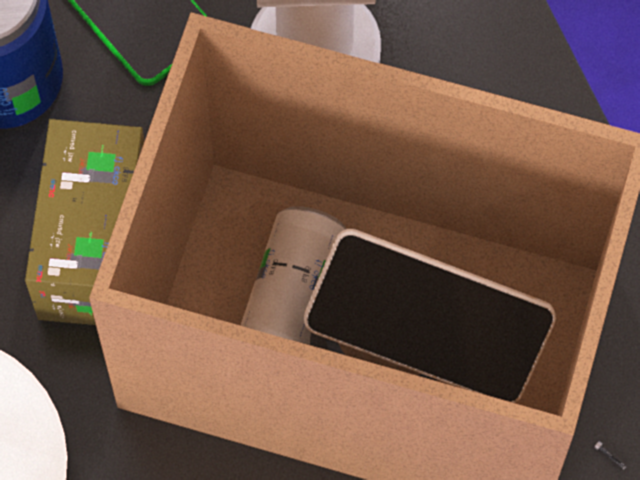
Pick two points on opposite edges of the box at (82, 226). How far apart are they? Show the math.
Physical span ≈ 14.1 cm
Edges: (68, 322), (98, 124)
Span in the image = √((98 − 68)² + (322 − 124)²) = 200 px
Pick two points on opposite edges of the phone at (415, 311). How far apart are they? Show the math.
Physical span ≈ 15.3 cm
Edges: (320, 276), (538, 358)
Span in the image = √((538 − 320)² + (358 − 276)²) = 233 px
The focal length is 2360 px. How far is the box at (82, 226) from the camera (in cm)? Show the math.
Distance from the camera = focal length × physical span / span in the image = 2360 × 14.1 / 200 = 166.4 cm
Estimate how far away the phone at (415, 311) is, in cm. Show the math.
Distance from the camera = focal length × physical span / span in the image = 2360 × 15.3 / 233 = 155.0 cm
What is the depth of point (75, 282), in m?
1.571
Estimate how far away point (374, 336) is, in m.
1.533
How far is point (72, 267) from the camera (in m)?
1.574
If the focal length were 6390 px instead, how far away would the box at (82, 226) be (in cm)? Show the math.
Distance from the camera = focal length × physical span / span in the image = 6390 × 14.1 / 200 = 450.5 cm
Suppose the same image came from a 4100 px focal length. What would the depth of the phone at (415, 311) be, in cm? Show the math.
Distance from the camera = focal length × physical span / span in the image = 4100 × 15.3 / 233 = 269.2 cm
